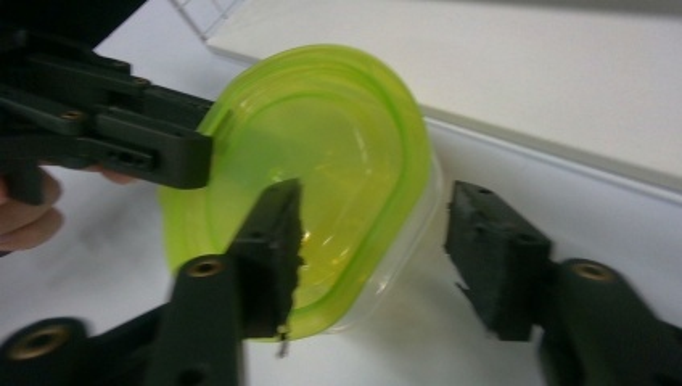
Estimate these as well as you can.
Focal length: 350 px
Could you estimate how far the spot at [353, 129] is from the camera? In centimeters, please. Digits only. 10.9
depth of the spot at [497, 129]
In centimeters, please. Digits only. 16.1
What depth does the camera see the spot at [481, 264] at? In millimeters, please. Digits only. 80
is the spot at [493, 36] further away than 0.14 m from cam yep
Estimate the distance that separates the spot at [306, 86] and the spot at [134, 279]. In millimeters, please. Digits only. 166
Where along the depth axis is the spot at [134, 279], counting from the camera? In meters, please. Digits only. 0.209
